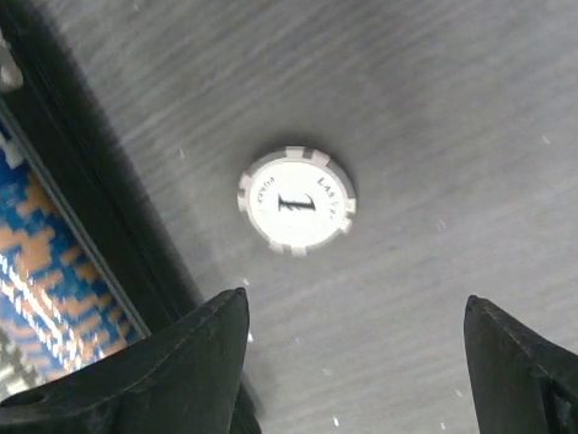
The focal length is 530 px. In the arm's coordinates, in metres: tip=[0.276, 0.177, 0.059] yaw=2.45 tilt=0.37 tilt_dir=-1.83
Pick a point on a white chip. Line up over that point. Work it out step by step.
White chip: at (296, 197)
Spot straight below the gripper: (375, 228)
Gap right in the picture ≈ -0.026 m
Gap up in the picture ≈ 0.014 m
Picture right, in the arm's axes = (cos(yaw), sin(yaw)) = (cos(2.45), sin(2.45)) = (-0.770, 0.638)
Picture up, in the arm's axes = (-sin(yaw), cos(yaw)) = (-0.638, -0.770)
Move = gap right × picture right + gap up × picture up = -0.026 × (-0.770, 0.638) + 0.014 × (-0.638, -0.770) = (0.011, -0.027) m
New position = tip + move = (0.276, 0.177) + (0.011, -0.027) = (0.287, 0.150) m
Length of the move = √(0.011² + (-0.027)²) = 0.029 m
Lined up to begin with (within 0.02 m)? 0.029 ≥ 0.02, so no
